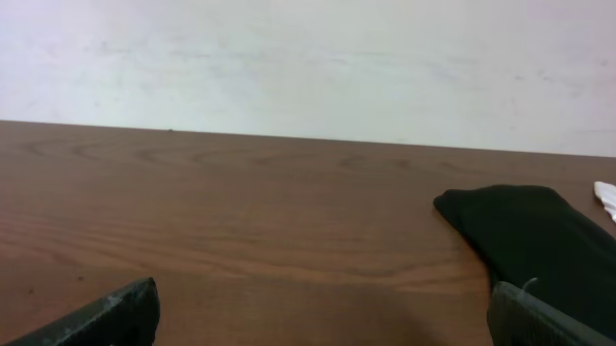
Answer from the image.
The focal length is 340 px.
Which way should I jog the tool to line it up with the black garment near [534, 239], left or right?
right
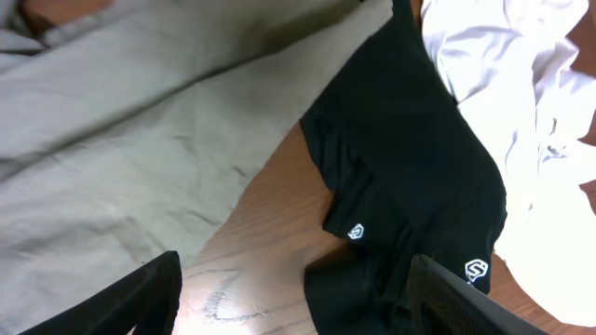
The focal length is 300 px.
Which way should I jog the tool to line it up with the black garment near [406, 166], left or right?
right
